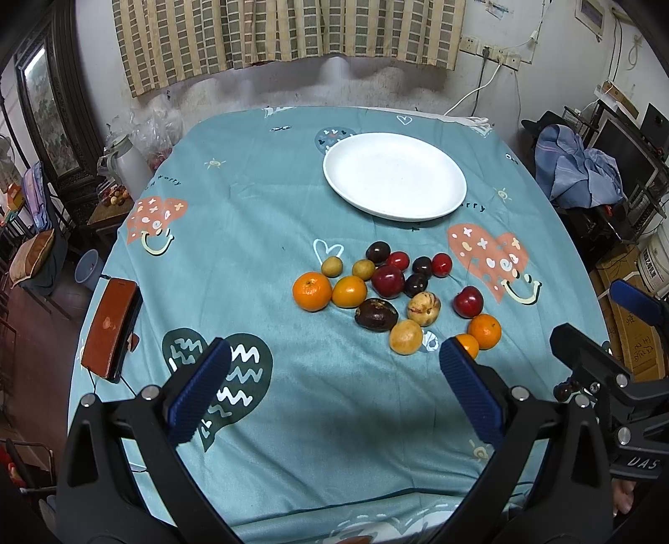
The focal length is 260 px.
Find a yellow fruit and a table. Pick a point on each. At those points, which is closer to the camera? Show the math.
Yellow fruit: pixel (405, 337), depth ≈ 25.9 cm
Table: pixel (251, 234), depth ≈ 36.7 cm
Depths: 25.9 < 36.7
Closer to the camera: yellow fruit
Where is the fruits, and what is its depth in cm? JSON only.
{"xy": [392, 289], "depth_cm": 29.6}
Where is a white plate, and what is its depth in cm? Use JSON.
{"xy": [394, 182], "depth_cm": 43.2}
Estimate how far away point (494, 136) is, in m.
0.544
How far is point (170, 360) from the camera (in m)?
0.241
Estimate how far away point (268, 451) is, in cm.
21.0
